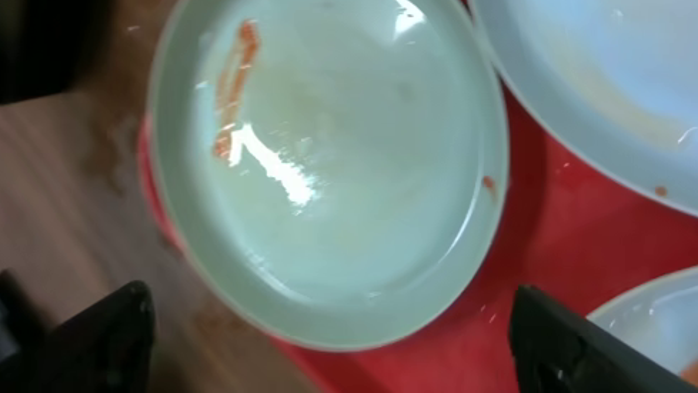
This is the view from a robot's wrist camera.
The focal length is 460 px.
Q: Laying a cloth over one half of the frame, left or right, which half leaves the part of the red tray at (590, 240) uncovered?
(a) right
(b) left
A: (b)
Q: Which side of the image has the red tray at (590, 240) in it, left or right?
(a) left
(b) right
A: (b)
